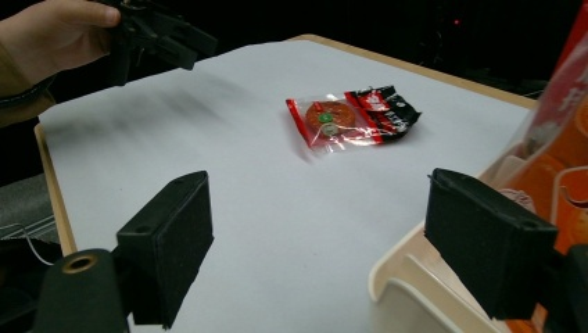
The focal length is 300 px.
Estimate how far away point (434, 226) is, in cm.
9.5
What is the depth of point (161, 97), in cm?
48.3
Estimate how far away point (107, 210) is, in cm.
29.9
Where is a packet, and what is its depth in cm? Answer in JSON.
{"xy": [359, 118], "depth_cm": 36.8}
